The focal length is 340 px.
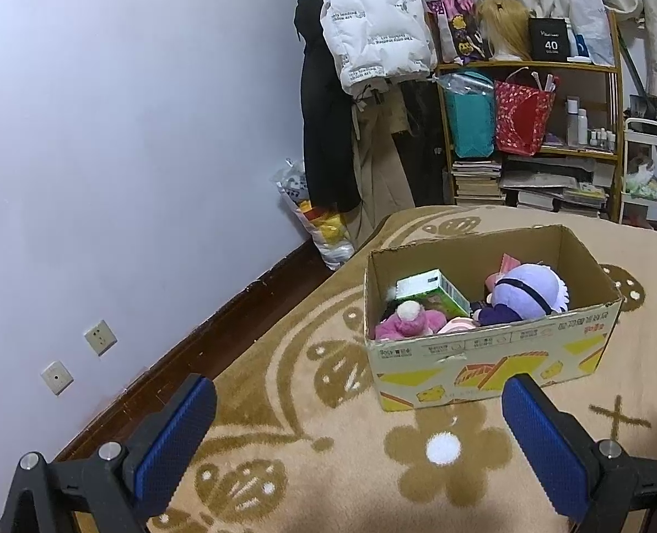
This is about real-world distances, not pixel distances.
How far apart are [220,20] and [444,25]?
0.803m

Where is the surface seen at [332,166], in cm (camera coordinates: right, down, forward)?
(1.1, -36.1, 118.6)

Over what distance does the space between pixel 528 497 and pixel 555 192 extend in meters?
1.196

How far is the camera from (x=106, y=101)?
0.770 metres

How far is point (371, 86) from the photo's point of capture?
3.352ft

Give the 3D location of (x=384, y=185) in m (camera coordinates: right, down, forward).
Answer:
(0.213, -0.316, 1.282)

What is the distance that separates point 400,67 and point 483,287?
74.5cm

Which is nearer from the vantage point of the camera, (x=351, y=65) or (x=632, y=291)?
(x=632, y=291)

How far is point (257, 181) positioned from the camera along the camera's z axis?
4.151 feet

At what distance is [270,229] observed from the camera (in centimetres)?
136.3

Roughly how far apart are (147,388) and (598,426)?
3.963 feet

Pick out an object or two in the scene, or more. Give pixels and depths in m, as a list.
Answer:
- green-and-white carton [434,291]: 0.323 m
- pink plush toy [409,319]: 0.282 m

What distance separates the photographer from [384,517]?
8.79 inches

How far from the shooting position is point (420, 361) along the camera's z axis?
270 mm

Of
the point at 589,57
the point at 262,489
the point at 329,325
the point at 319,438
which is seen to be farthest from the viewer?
the point at 589,57

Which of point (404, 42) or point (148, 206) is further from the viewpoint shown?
point (148, 206)

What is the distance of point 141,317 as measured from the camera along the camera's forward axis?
0.990 meters

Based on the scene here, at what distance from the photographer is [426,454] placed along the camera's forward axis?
0.267 m
